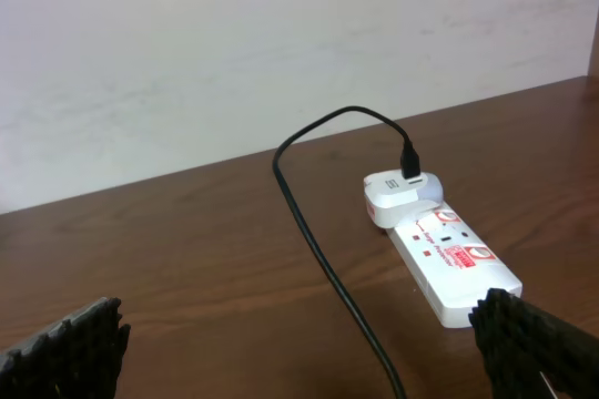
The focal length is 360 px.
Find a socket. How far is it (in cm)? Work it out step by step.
Location: (443, 249)
Endpoints: (418, 284), (485, 244)
Size in the image = √((485 - 418)² + (284 - 244)²) = 78 px
Physical size ≈ 6.6 cm
Depth = focal length × physical size / size in the image = 360 × 6.6 / 78 = 30.5 cm
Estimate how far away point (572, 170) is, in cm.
39.8
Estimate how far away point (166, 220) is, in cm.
49.5
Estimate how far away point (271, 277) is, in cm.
35.1
